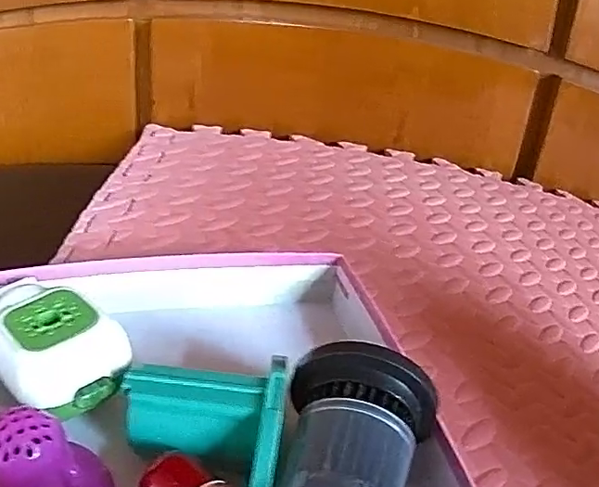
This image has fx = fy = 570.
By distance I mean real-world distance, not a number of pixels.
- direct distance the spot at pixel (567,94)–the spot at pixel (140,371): 20 inches
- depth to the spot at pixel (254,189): 17 inches
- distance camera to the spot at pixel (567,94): 20 inches
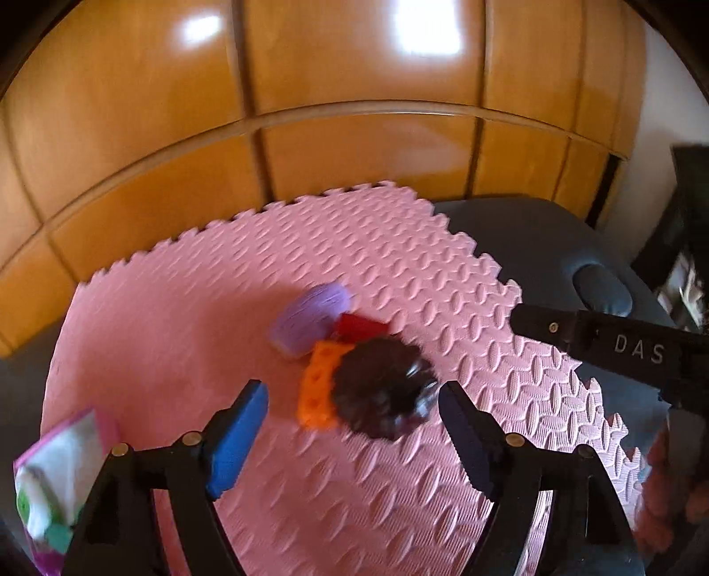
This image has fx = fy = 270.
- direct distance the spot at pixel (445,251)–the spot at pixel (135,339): 14 inches
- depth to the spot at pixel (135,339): 9 inches
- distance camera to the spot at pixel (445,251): 12 inches
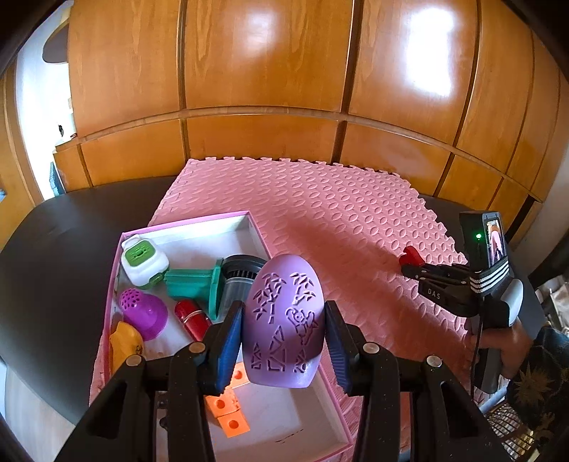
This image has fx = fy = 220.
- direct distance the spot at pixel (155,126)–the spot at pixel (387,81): 23 inches
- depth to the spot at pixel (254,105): 17 inches
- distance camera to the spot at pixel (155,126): 16 inches
